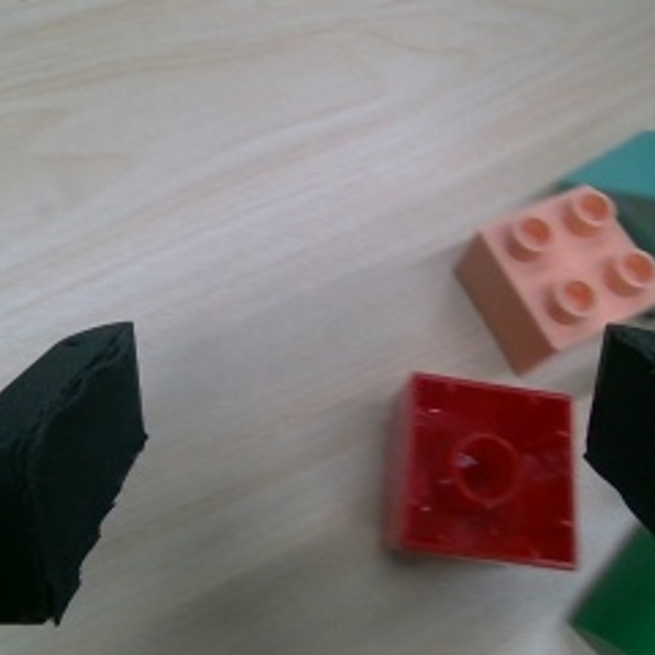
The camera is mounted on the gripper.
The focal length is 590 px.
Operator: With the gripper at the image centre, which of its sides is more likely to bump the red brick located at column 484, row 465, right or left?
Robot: right
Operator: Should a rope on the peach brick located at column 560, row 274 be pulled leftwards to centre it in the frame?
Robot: yes
